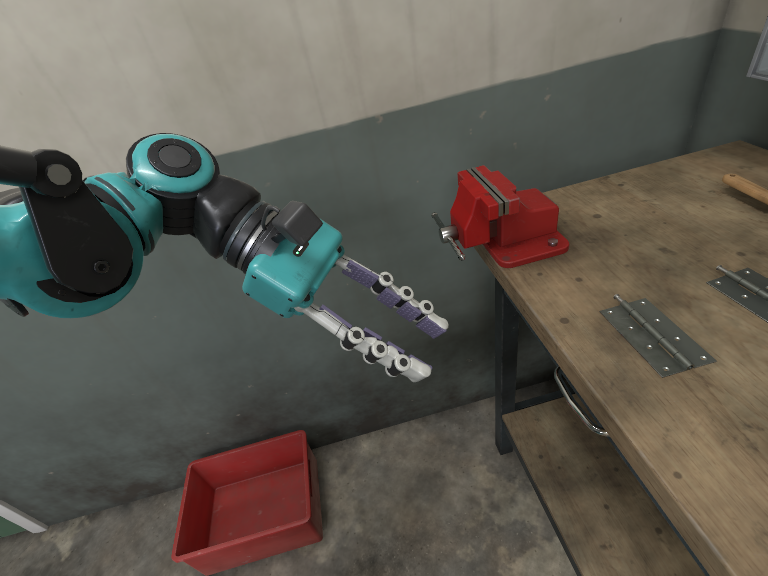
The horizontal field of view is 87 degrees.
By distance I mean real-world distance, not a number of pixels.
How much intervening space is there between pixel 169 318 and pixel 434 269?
27.47 inches

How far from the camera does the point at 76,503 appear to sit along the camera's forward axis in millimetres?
1409

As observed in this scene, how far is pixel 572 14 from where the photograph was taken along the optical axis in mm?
794

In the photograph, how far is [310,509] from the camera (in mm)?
1161

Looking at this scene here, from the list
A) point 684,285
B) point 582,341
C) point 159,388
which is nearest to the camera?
point 582,341

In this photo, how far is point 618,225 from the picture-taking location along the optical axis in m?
0.74

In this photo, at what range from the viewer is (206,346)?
1107 millimetres

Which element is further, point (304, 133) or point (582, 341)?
point (304, 133)

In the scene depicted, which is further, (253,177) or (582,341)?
(253,177)

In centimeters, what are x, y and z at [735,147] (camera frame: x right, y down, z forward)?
(75.6, -30.2, 87.3)

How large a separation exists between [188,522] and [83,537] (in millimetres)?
496

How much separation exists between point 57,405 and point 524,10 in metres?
1.49

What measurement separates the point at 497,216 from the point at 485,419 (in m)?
1.04

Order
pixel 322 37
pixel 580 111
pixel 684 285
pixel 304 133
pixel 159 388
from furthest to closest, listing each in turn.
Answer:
pixel 159 388 → pixel 580 111 → pixel 304 133 → pixel 322 37 → pixel 684 285

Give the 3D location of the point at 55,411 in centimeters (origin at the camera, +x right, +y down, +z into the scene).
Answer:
(-92.0, 34.6, 113.7)

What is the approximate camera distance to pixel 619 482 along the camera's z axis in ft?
3.32

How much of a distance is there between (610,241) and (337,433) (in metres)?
1.13

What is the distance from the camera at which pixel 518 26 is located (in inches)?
31.00

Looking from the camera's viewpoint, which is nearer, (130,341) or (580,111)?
(580,111)

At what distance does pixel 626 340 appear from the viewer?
54.5 cm

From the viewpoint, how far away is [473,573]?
44.37 inches

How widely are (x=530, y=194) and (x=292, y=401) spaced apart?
97.3 cm

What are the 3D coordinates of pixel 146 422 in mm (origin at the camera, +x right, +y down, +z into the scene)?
(-724, 410, 1238)
